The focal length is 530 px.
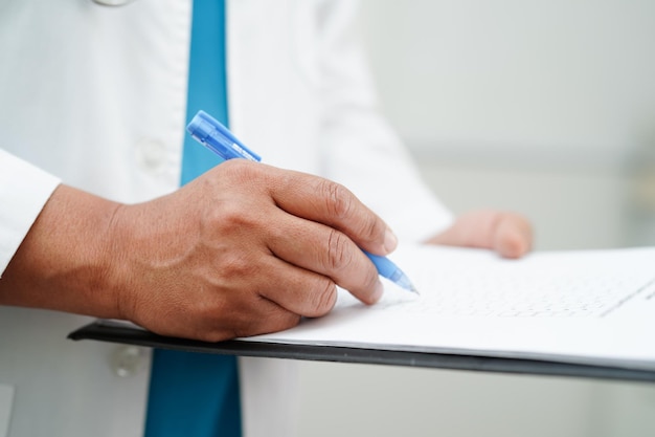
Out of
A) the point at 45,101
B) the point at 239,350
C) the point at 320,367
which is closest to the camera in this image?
the point at 239,350

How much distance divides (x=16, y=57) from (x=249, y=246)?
0.27 metres

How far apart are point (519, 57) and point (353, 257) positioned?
112 cm

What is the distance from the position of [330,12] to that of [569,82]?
30.5 inches

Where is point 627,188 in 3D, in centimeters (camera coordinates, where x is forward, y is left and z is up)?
(132, -75, 8)

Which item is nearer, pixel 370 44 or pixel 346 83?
pixel 346 83

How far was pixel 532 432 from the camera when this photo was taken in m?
1.32

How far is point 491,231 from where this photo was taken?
661mm

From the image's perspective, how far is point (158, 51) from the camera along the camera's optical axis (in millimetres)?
521

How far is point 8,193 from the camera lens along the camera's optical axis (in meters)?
0.36

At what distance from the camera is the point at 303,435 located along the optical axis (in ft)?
4.15

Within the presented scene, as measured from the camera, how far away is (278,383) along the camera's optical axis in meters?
0.57

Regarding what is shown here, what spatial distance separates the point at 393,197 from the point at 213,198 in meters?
0.47

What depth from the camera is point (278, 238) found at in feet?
1.17

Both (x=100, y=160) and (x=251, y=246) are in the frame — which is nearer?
(x=251, y=246)

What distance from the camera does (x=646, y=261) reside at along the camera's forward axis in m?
0.53

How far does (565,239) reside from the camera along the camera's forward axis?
135cm

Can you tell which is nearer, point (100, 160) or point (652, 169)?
point (100, 160)

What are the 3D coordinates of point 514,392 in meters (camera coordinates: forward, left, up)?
(1.32, -0.47, -0.43)

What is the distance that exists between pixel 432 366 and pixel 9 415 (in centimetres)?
38

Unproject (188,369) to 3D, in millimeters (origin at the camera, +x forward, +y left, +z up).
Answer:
(522, 137, -149)

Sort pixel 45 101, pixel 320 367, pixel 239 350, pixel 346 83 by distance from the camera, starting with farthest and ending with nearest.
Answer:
pixel 320 367
pixel 346 83
pixel 45 101
pixel 239 350

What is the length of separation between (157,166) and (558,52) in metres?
1.14
